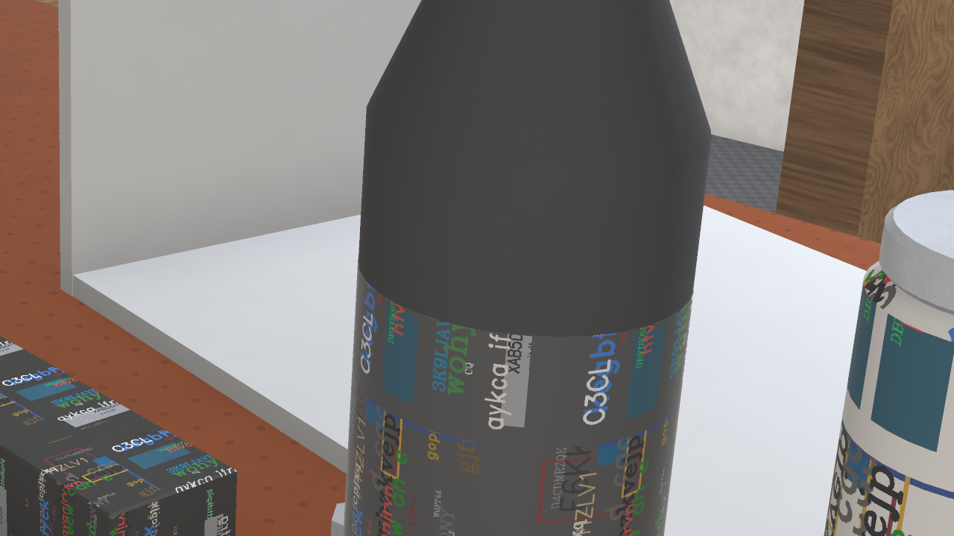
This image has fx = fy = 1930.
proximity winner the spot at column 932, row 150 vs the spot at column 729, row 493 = The spot at column 729, row 493.
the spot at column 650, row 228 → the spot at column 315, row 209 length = 471 mm.
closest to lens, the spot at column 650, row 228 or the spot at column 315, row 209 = The spot at column 650, row 228.
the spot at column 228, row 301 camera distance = 771 mm.
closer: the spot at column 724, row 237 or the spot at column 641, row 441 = The spot at column 641, row 441.
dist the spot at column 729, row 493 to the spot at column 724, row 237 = 257 mm.
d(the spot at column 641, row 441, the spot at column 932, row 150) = 1512 mm.
